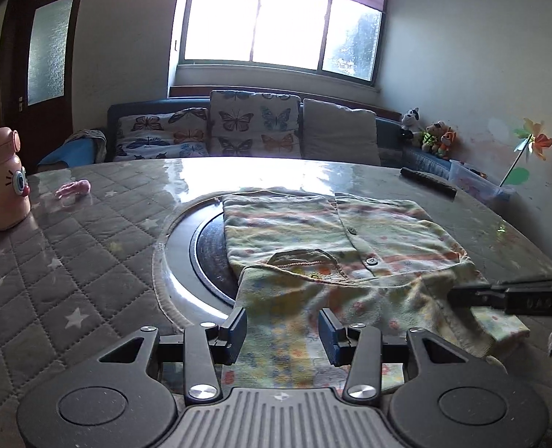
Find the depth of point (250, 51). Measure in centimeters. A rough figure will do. Approximately 229 cm.
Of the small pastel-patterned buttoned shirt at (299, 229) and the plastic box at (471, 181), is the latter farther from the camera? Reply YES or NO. YES
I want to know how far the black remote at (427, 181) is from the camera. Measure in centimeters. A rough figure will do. Depth: 63 cm.
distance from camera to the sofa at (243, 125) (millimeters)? I'd say 1684 mm.
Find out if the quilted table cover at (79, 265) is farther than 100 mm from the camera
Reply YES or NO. YES
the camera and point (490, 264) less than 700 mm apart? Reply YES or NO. YES
